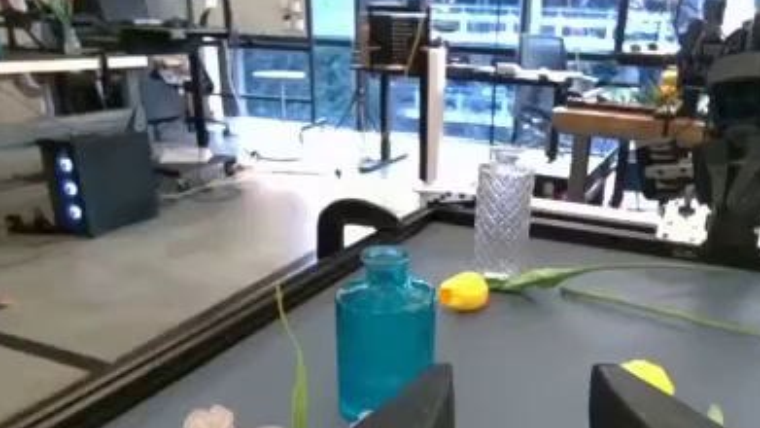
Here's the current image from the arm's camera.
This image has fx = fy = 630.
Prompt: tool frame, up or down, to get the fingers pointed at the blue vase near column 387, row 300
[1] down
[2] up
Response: [1] down

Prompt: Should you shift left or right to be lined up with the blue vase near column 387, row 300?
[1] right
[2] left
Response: [2] left

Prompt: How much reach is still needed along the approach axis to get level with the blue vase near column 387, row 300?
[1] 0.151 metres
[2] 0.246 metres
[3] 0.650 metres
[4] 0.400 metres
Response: [2] 0.246 metres

